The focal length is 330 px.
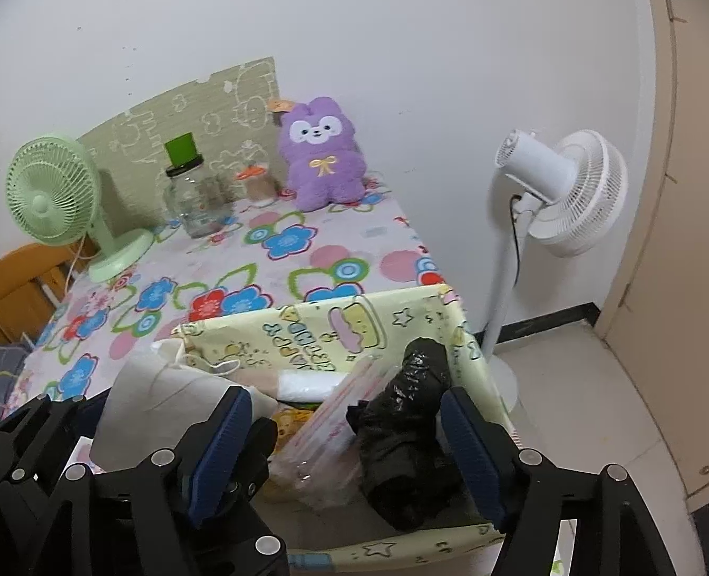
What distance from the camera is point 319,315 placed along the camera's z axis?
0.674 feet

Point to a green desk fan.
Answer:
[53, 194]

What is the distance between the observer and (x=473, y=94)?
0.577 meters

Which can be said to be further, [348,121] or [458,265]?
[458,265]

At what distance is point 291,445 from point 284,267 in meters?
0.282

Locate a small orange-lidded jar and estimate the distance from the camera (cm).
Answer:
(259, 186), 56.5 cm

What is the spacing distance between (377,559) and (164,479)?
8.3 centimetres

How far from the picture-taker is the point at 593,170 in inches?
17.63

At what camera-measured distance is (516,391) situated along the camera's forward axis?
38.31 inches

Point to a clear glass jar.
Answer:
(195, 199)

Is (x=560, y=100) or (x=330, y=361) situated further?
(x=560, y=100)

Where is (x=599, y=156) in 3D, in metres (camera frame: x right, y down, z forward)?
(0.452, -0.252, 0.438)

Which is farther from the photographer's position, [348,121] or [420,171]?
[420,171]

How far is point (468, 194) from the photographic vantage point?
0.730m

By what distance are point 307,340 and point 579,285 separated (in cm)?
118.1

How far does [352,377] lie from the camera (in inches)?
7.82

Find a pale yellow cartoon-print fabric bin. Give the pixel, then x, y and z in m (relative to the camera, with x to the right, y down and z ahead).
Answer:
[401, 326], at (0.031, 0.025, 0.213)

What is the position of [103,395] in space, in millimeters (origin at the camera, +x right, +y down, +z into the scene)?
(-126, 52, 120)

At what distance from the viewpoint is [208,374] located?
0.129m

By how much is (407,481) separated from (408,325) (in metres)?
0.110

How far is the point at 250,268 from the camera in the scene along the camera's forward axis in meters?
0.432

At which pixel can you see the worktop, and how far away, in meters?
(295, 263), 0.422 meters

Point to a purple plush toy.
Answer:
(322, 157)
